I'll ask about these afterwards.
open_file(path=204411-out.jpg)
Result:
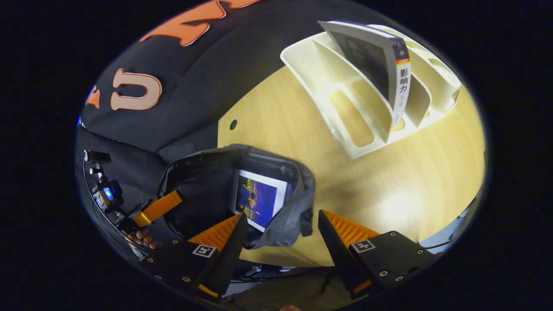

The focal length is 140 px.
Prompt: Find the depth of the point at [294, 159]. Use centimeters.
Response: 35.4 centimeters

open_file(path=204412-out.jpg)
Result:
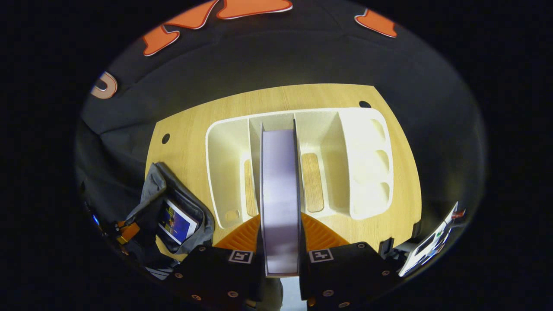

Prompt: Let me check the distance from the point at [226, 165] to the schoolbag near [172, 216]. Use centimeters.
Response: 30.7 centimeters

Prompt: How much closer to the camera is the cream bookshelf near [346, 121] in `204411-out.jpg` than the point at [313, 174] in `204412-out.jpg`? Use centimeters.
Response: 8.2 centimeters

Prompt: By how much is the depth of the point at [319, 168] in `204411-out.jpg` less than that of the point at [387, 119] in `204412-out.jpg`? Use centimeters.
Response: 6.9 centimeters

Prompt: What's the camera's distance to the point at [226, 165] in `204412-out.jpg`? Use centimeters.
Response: 30.6 centimeters

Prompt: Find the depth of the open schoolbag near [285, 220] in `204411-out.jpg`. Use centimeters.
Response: 27.2 centimeters

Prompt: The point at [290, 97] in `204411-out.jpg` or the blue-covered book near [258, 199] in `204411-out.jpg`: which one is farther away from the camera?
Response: the point at [290, 97] in `204411-out.jpg`

